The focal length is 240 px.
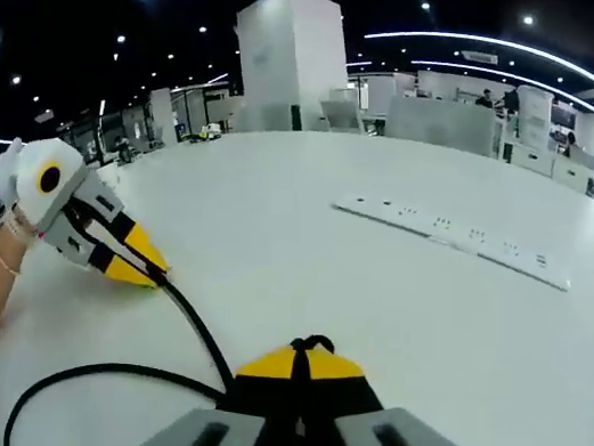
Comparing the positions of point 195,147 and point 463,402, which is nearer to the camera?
point 463,402

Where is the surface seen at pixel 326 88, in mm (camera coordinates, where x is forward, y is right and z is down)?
(2769, 380, -1758)

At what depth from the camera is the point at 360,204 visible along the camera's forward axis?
28.7 centimetres

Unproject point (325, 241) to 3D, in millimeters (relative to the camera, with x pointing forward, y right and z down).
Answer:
(230, 27, 18)

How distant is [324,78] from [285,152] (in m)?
2.672

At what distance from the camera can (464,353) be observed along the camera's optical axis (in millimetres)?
103

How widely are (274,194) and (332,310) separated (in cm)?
23.3

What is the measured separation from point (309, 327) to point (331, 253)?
82 mm

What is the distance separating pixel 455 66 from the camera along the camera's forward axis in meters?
4.026

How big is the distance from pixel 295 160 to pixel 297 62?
2.470m

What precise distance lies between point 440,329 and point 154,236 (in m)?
0.320

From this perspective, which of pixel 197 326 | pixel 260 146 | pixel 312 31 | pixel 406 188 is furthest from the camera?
pixel 312 31

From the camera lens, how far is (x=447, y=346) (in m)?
0.111

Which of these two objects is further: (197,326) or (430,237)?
(430,237)

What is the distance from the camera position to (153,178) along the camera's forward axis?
60.3cm

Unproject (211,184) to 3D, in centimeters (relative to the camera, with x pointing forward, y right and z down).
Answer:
(44.7, -16.7, -7.7)

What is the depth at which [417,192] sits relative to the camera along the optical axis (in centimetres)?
32.2

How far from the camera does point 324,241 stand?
0.755 feet

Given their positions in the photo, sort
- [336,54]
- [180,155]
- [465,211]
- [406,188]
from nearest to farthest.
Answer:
[465,211] < [406,188] < [180,155] < [336,54]

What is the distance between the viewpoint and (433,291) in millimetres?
154

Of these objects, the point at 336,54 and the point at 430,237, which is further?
the point at 336,54

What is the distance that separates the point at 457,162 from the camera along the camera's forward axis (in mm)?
485

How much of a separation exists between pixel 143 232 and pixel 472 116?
0.943m
